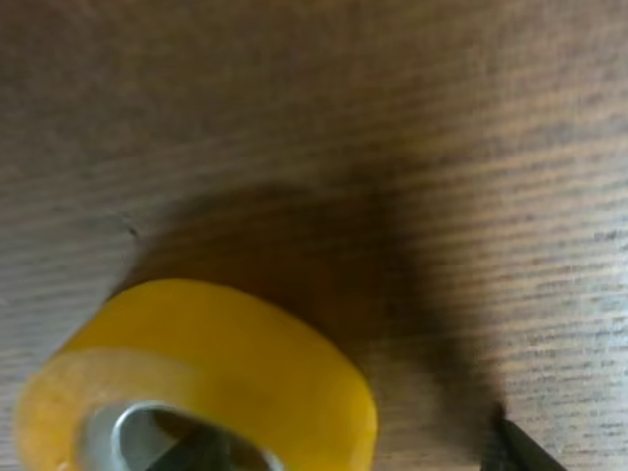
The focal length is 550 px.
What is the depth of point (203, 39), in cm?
7.4
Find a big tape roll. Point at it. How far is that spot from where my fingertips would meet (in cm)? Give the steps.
Where the fingertips would meet: pixel (358, 444), depth: about 9.5 cm
Big tape roll: pixel (186, 353), depth: about 7.8 cm
Forward = object depth - fingertip depth = 7.8 - 9.5 = -1.7 cm
Right of the fingertips: about -2.5 cm
Down from the fingertips: about -1.9 cm
Distance = sqrt(forward^2 + right^2 + down^2) = sqrt((-1.7)^2 + (-2.5)^2 + (-1.9)^2) = 3.6 cm
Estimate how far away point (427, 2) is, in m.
0.068
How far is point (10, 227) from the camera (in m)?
0.091
